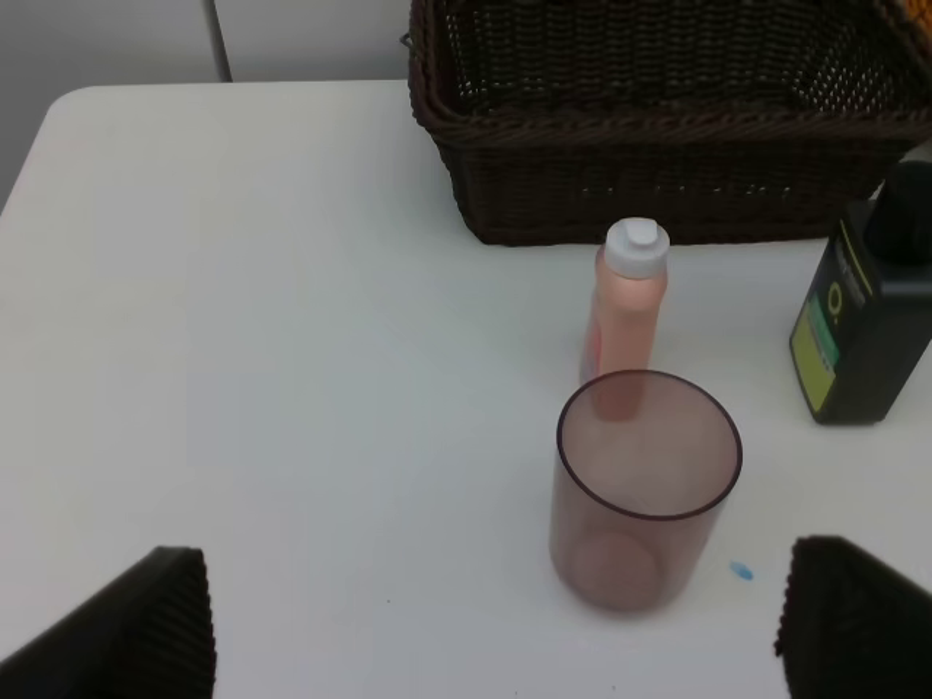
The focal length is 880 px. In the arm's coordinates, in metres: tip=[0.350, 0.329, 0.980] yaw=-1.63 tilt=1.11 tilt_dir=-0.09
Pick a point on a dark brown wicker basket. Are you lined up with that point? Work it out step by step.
Dark brown wicker basket: pixel (725, 120)
Where the gripper would land, going straight down: below the image
Offset right in the image ≈ 0.138 m
Offset up in the image ≈ 0.330 m
Image right, in the arm's axes = (cos(yaw), sin(yaw)) = (cos(-1.63), sin(-1.63)) = (-0.059, -0.998)
Image up, in the arm's axes = (-sin(yaw), cos(yaw)) = (0.998, -0.059)
Move = offset right * image right + offset up * image up = 0.138 * (-0.059, -0.998) + 0.330 * (0.998, -0.059) = (0.321, -0.157) m
Goal = tip + move = (0.350, 0.329) + (0.321, -0.157) = (0.671, 0.172) m
Length of the move = sqrt(0.321^2 + (-0.157)^2) = 0.357 m
Lined up (within 0.02 m)? 0.357 >= 0.02, so no
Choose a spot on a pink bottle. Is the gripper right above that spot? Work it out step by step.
Pink bottle: pixel (632, 255)
Where the gripper would land, going straight down: below the image
Offset right in the image ≈ 0.077 m
Offset up in the image ≈ 0.227 m
Image right, in the arm's axes = (cos(yaw), sin(yaw)) = (cos(-1.63), sin(-1.63)) = (-0.059, -0.998)
Image up, in the arm's axes = (-sin(yaw), cos(yaw)) = (0.998, -0.059)
Move = offset right * image right + offset up * image up = 0.077 * (-0.059, -0.998) + 0.227 * (0.998, -0.059) = (0.222, -0.090) m
Goal = tip + move = (0.350, 0.329) + (0.222, -0.090) = (0.572, 0.239) m
Length of the move = sqrt(0.222^2 + (-0.090)^2) = 0.240 m
Lined up (within 0.02 m)? 0.240 >= 0.02, so no
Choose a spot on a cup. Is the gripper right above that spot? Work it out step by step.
Cup: pixel (648, 447)
Where the gripper would land, going straight down: below the image
Offset right in the image ≈ 0.087 m
Offset up in the image ≈ 0.161 m
Image right, in the arm's axes = (cos(yaw), sin(yaw)) = (cos(-1.63), sin(-1.63)) = (-0.059, -0.998)
Image up, in the arm's axes = (-sin(yaw), cos(yaw)) = (0.998, -0.059)
Move = offset right * image right + offset up * image up = 0.087 * (-0.059, -0.998) + 0.161 * (0.998, -0.059) = (0.156, -0.096) m
Goal = tip + move = (0.350, 0.329) + (0.156, -0.096) = (0.506, 0.233) m
Length of the move = sqrt(0.156^2 + (-0.096)^2) = 0.183 m
Lined up (within 0.02 m)? 0.183 >= 0.02, so no
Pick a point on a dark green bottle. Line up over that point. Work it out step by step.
Dark green bottle: pixel (862, 334)
Where the gripper would land, going straight down: below the image
Offset right in the image ≈ 0.186 m
Offset up in the image ≈ 0.210 m
Image right, in the arm's axes = (cos(yaw), sin(yaw)) = (cos(-1.63), sin(-1.63)) = (-0.059, -0.998)
Image up, in the arm's axes = (-sin(yaw), cos(yaw)) = (0.998, -0.059)
Move = offset right * image right + offset up * image up = 0.186 * (-0.059, -0.998) + 0.210 * (0.998, -0.059) = (0.199, -0.198) m
Goal = tip + move = (0.350, 0.329) + (0.199, -0.198) = (0.549, 0.131) m
Length of the move = sqrt(0.199^2 + (-0.198)^2) = 0.281 m
Lined up to begin with (within 0.02 m)? 0.281 >= 0.02, so no
